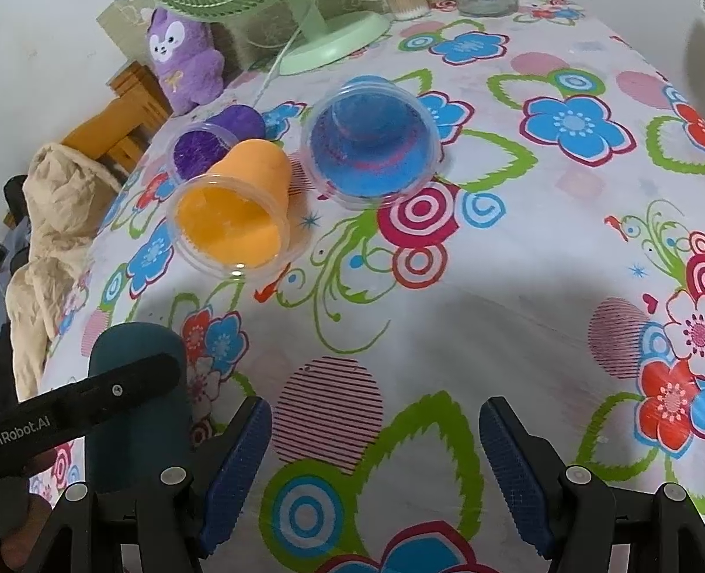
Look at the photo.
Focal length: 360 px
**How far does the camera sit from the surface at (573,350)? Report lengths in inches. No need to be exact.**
5

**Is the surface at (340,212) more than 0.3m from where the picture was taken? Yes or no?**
no

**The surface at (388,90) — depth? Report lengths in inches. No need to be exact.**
7

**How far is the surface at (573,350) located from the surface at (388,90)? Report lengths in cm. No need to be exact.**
15

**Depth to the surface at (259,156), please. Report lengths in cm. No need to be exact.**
22

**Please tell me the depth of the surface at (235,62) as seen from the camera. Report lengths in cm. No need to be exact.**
55

